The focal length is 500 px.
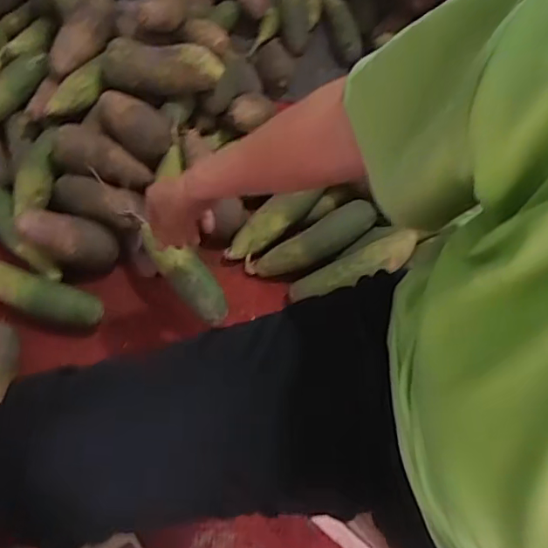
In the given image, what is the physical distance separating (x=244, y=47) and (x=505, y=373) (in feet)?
3.37

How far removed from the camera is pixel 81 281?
77.7 centimetres

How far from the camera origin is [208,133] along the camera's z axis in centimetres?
92.8

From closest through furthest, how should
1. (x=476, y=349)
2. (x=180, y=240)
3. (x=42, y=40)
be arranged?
(x=476, y=349) < (x=180, y=240) < (x=42, y=40)

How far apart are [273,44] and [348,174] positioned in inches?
29.63

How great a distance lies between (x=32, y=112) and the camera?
785 millimetres

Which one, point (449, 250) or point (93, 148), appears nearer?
point (449, 250)

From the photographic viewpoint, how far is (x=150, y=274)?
798 mm

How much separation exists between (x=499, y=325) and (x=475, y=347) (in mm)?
19

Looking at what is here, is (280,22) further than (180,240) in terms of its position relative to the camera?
Yes

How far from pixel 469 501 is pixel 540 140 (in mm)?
180

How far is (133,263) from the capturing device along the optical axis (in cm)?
80.2

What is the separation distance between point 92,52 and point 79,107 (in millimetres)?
95

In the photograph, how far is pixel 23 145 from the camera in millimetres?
852

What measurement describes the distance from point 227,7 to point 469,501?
3.497ft

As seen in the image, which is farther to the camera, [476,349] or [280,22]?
[280,22]

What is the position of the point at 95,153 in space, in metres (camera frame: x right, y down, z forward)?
(-0.281, -0.189, 0.758)

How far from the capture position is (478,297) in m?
0.25

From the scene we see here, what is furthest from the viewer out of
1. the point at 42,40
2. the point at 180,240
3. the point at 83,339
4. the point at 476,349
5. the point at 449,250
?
the point at 42,40

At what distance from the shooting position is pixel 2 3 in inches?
43.73

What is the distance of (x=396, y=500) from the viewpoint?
1.449 ft

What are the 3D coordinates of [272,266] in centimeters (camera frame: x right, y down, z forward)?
(-0.6, -1.1, 82.2)

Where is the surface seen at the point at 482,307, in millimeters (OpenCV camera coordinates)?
(96, 16, 249)
